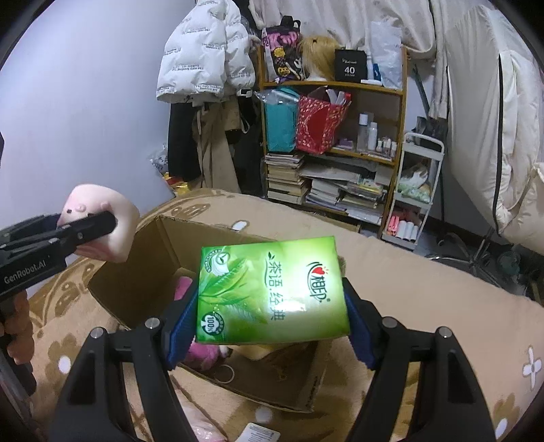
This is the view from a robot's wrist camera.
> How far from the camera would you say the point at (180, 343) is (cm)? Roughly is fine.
7
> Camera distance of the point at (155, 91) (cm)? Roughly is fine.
93
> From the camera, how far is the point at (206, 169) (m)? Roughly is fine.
1.14
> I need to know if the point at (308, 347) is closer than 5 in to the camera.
no
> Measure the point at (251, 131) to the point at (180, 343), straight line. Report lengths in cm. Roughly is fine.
122
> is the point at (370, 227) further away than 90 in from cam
no
